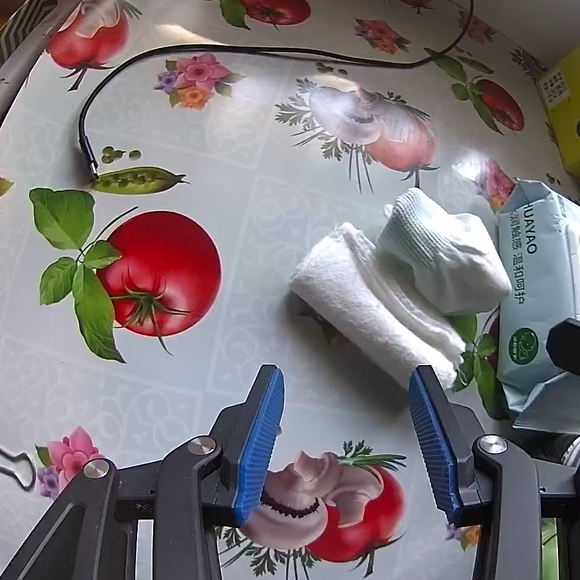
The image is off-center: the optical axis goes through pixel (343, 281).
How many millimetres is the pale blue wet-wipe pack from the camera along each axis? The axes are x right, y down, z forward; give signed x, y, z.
(140, -23, 211)

